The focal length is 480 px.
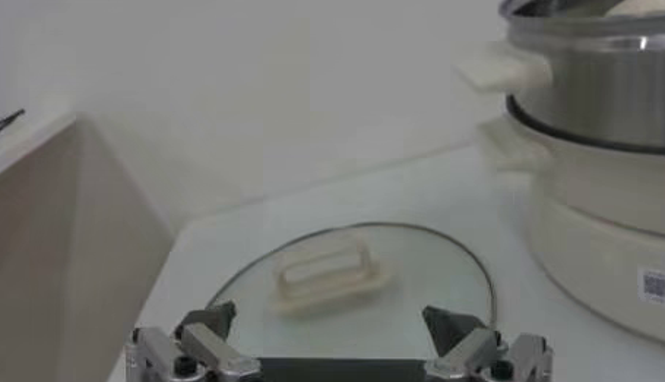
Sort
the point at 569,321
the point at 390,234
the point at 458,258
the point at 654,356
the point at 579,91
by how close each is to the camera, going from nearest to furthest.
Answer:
the point at 579,91
the point at 654,356
the point at 569,321
the point at 458,258
the point at 390,234

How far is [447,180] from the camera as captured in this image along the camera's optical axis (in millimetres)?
604

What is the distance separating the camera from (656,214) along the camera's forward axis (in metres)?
0.277

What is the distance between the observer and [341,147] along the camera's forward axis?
0.671 metres

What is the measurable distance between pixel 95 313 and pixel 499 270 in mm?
644

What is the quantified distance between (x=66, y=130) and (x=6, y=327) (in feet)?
1.235

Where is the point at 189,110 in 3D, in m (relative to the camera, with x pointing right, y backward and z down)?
(-0.193, -0.641, -0.108)

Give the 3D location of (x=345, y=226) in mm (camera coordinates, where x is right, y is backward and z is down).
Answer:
(15, -566, 41)

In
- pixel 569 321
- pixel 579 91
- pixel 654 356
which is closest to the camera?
pixel 579 91

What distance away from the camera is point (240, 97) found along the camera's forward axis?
636mm

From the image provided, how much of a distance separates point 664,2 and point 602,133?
170mm

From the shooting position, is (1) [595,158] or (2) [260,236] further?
(2) [260,236]

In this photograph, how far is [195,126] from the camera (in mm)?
650

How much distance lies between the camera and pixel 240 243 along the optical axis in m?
0.598

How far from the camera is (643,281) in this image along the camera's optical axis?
0.303 m

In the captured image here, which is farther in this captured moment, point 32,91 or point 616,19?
point 32,91

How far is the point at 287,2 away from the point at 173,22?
14.5cm

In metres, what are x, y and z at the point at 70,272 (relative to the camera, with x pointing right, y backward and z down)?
(-0.412, -0.734, 0.128)

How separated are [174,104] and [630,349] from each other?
560 mm

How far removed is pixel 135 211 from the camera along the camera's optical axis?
2.291ft

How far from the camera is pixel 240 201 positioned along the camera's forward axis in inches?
27.50

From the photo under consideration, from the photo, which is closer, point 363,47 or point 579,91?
point 579,91

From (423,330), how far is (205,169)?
1.329 ft
